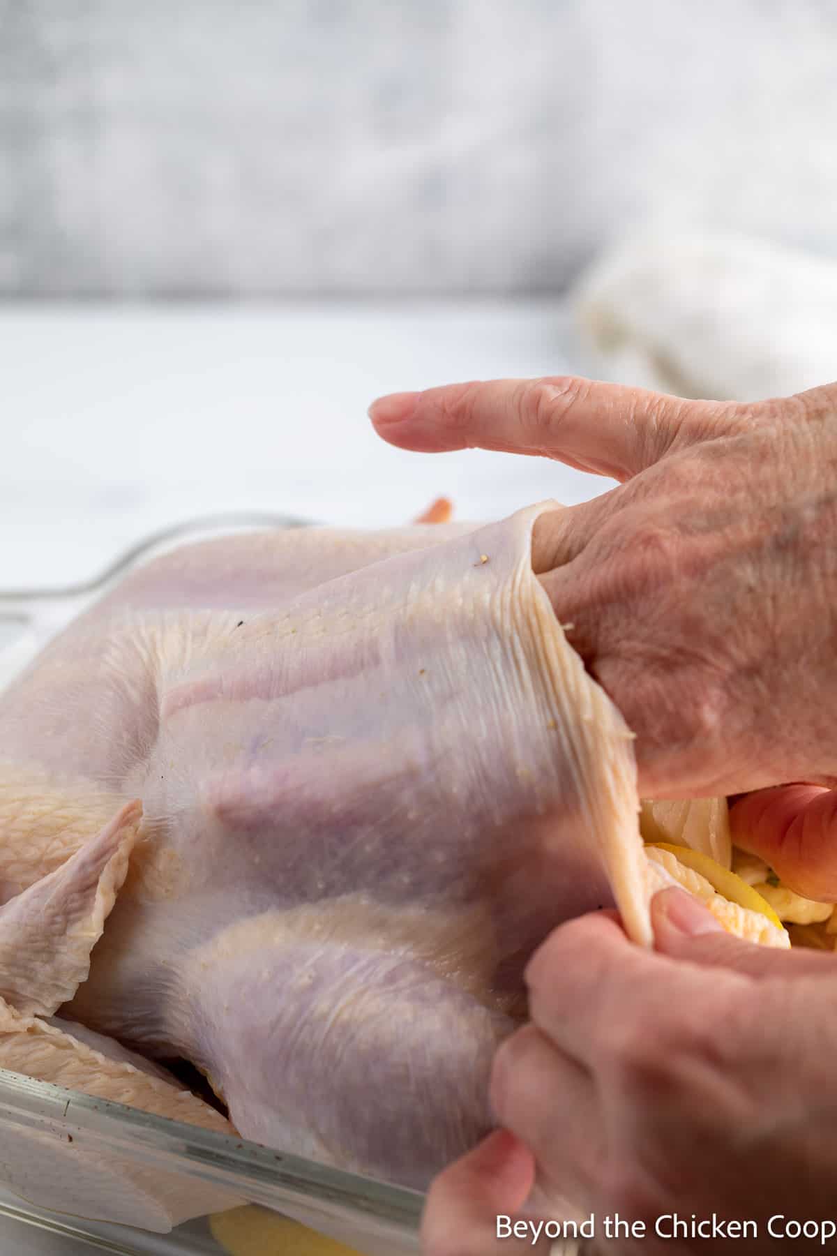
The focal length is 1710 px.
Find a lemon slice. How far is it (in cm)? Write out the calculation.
Position in the image: (722, 879)
Endpoints: (649, 841), (782, 926)
Span in the image = sqrt((782 - 649)^2 + (926 - 841)^2) = 158 px
Physical span: about 3.7 cm
Distance from the camera = focal length * physical span / span in the image = 1710 * 3.7 / 158 = 40.0 cm
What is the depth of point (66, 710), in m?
0.434
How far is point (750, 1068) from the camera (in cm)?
30.0
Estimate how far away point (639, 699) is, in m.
0.351
